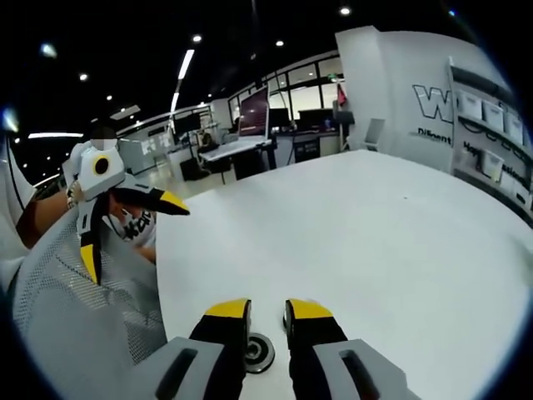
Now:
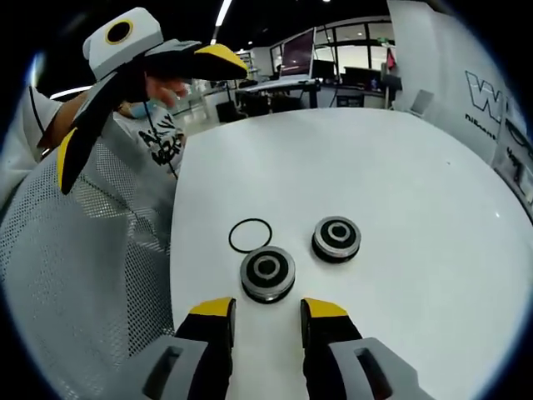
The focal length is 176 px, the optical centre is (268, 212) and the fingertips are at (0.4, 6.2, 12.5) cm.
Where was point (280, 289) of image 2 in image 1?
[265, 364]
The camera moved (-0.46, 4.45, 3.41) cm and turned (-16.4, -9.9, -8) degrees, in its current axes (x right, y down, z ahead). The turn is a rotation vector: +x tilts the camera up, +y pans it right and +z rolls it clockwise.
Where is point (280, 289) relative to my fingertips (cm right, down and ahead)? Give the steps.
Same point in image 1: (265, 364)
Lens distortion: too large to triangulate
Depth by eye ≈ 11.5 cm
Right of the camera ≈ 0.8 cm
Down from the camera ≈ 5.5 cm
Offset = (right, down, depth) - fingertips = (0.8, 5.5, 11.5) - (0.4, 6.2, 12.5) = (0.4, -0.7, -1.0) cm
Between the fingers? yes
